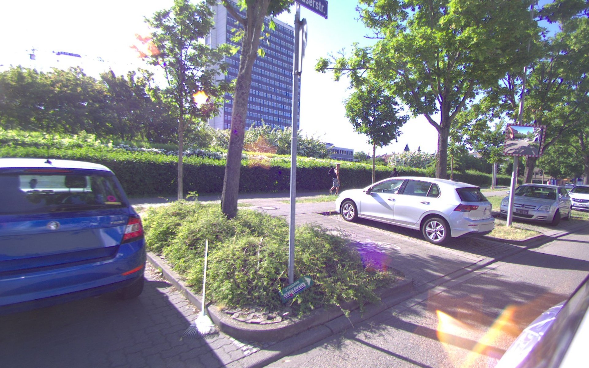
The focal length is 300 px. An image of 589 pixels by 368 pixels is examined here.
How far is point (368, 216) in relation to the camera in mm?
8545

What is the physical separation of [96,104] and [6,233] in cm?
2286

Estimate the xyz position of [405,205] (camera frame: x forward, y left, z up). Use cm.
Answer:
(761, -286, -61)

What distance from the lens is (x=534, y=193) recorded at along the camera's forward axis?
12540mm

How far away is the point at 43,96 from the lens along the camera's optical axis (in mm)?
18893

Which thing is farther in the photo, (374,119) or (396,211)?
(374,119)

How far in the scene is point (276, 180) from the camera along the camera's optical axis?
16371 mm

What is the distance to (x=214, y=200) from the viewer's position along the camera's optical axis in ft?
38.2

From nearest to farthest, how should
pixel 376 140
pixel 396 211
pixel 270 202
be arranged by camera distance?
1. pixel 396 211
2. pixel 270 202
3. pixel 376 140

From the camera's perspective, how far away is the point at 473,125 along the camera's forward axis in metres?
18.1

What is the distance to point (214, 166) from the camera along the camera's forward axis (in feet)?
45.5

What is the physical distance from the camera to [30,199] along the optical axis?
2.58m

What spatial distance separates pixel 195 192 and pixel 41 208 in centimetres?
364

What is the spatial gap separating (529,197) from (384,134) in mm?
6422

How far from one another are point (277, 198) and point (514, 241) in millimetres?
8171

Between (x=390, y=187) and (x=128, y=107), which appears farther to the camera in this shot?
(x=128, y=107)

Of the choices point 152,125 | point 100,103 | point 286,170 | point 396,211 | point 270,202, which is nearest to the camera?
point 396,211

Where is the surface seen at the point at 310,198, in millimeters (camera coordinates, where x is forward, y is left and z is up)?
(13423, -870, -767)

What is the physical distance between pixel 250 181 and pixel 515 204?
36.8 ft

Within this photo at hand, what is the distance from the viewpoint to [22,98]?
1924 centimetres

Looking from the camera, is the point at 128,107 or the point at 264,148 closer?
the point at 128,107

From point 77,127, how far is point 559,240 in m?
29.6

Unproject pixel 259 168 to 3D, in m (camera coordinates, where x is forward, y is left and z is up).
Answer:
(15.46, 1.58, 0.61)
